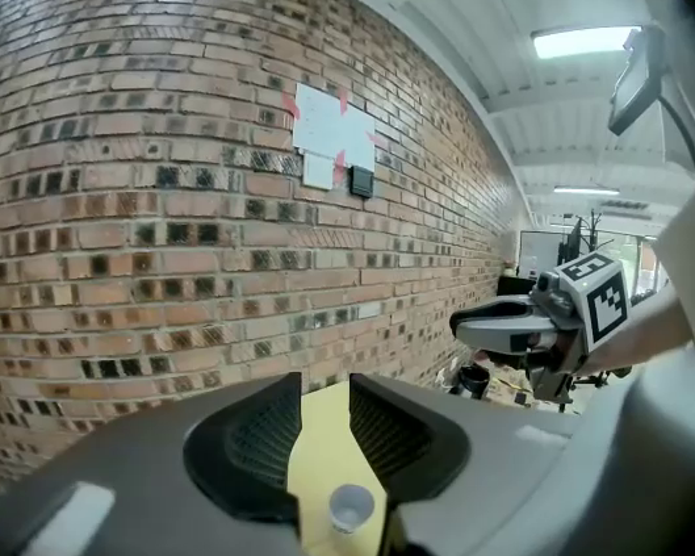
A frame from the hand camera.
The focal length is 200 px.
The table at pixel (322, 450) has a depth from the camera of 38.6 centimetres.
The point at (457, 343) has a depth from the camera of 140.8 centimetres.
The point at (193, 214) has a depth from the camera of 33.6 centimetres.
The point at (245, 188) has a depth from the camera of 39.7 centimetres.
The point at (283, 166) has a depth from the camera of 44.3 centimetres.
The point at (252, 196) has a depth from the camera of 41.2 centimetres.
